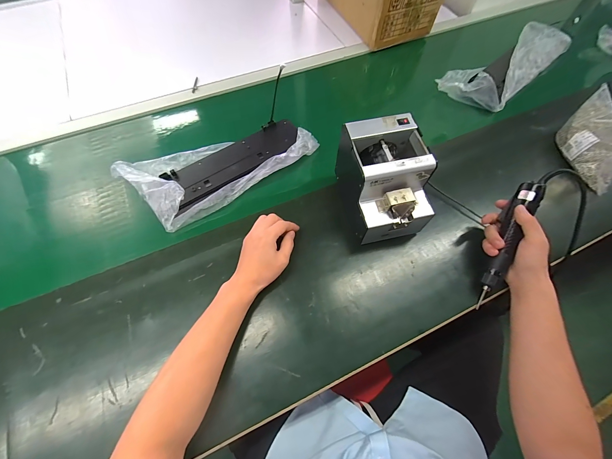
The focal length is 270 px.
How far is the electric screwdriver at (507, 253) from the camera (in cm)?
46.7
